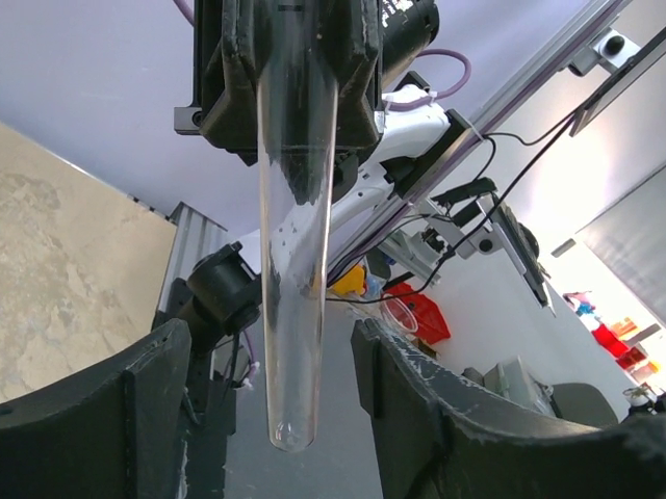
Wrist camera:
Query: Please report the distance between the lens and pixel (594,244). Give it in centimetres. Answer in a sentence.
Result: The estimated depth of pixel (594,244) from the camera is 289.1 cm.
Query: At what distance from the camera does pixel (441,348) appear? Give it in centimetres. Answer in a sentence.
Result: The range from the camera to pixel (441,348) is 313.8 cm.
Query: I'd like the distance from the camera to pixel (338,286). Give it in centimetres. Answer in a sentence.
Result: Looking through the camera, pixel (338,286) is about 90.9 cm away.
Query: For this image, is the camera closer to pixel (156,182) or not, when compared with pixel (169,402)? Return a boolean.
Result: false
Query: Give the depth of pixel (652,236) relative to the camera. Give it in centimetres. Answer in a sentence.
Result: Pixel (652,236) is at a depth of 263.1 cm.
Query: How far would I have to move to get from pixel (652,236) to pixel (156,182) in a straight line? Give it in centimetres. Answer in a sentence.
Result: From pixel (652,236) to pixel (156,182) it is 282.3 cm.
